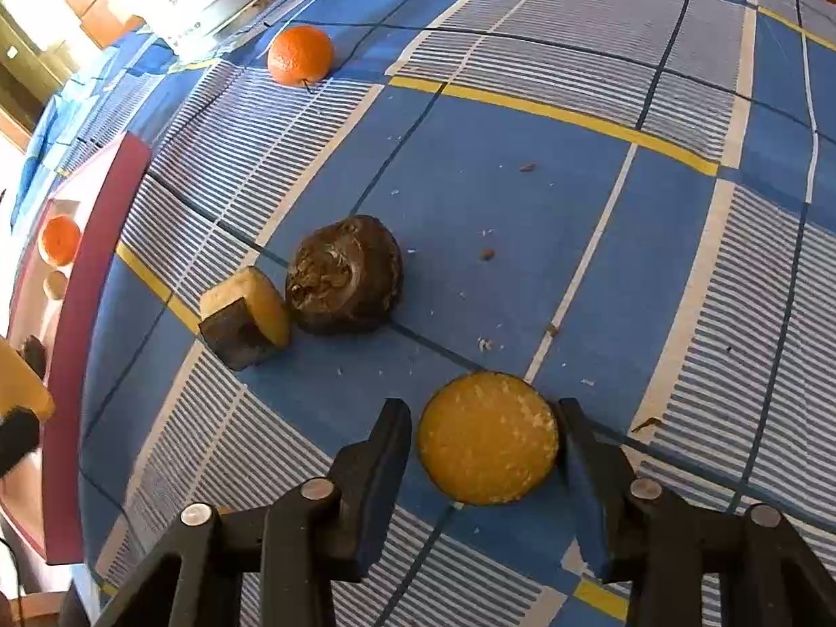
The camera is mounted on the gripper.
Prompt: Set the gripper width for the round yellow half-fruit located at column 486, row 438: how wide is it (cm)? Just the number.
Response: 3.7

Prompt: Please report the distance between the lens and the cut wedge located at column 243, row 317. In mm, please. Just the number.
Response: 124

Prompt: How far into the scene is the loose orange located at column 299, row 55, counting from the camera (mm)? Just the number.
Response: 184

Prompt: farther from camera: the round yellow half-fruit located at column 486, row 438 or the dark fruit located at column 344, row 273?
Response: dark fruit

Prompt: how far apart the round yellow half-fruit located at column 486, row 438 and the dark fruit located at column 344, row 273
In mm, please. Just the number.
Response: 69

